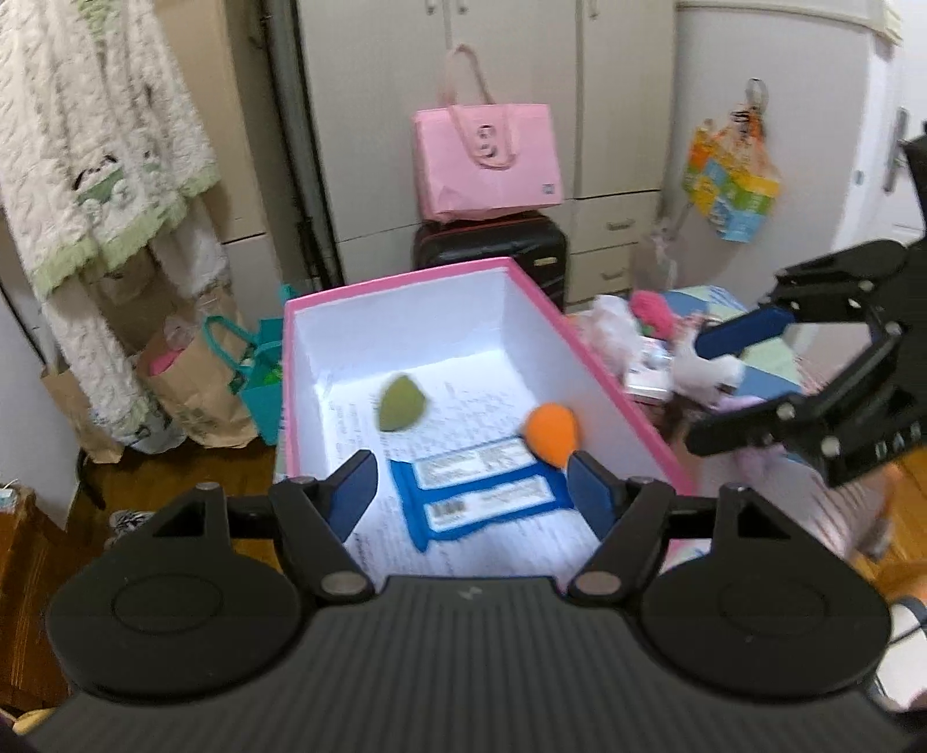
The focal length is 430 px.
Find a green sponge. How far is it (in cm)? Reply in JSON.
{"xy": [400, 402], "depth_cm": 38.8}
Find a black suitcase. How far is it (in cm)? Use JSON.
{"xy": [493, 244], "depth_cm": 92.6}
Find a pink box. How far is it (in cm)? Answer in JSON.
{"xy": [405, 278], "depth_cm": 36.5}
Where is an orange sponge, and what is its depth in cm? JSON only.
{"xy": [551, 432], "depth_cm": 31.0}
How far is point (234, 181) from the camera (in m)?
0.915
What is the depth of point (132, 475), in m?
1.062
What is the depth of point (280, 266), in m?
1.113
